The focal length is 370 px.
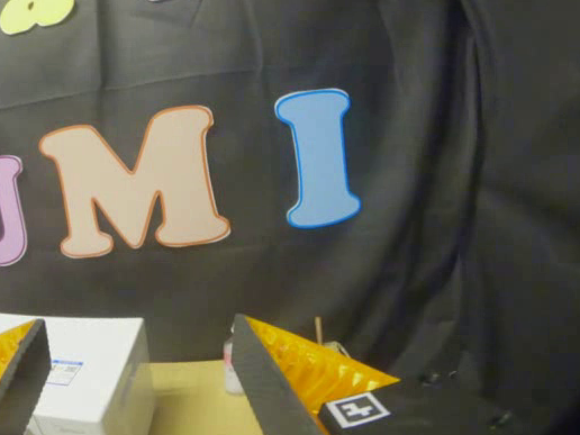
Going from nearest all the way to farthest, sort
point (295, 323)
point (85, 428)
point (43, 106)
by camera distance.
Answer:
point (85, 428) < point (43, 106) < point (295, 323)

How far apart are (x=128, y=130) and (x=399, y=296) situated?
0.72 meters

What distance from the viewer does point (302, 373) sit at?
11.9 cm

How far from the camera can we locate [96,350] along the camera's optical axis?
0.42 m

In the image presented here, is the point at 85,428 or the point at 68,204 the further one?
the point at 68,204

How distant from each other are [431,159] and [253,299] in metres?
0.49

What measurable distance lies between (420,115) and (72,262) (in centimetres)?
81.4

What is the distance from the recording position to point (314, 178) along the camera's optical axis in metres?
0.70

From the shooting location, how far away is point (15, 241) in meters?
0.63

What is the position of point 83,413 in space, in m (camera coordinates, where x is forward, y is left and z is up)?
(0.287, 0.182, -0.245)

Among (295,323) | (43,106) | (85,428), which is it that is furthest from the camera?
(295,323)

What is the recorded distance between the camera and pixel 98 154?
622 mm

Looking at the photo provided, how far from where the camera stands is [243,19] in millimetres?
625

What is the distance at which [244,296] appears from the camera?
2.414ft

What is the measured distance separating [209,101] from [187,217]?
0.840 ft

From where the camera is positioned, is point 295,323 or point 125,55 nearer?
point 125,55

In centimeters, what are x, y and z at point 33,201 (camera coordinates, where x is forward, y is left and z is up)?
(61.8, 52.8, 2.6)

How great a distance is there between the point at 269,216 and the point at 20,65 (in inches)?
25.90

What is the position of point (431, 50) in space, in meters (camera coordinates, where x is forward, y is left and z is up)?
(0.680, -0.348, 0.373)

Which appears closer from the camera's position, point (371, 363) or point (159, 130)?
point (159, 130)

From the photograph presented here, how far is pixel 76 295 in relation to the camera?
2.228ft

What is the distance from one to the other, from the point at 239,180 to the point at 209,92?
19.8 cm

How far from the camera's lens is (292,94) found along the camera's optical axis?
0.67 meters
